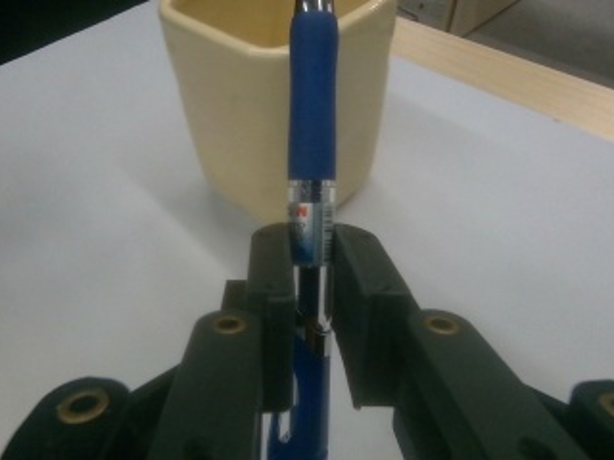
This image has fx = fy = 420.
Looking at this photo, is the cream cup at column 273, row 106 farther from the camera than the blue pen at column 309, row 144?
Yep
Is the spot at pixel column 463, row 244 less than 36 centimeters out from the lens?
Yep
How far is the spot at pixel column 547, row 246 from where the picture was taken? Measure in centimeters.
23 centimeters
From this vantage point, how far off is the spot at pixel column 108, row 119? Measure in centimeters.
30 centimeters
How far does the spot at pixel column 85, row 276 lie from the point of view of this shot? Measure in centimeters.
22 centimeters
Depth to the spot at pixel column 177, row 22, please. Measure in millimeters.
162 millimeters
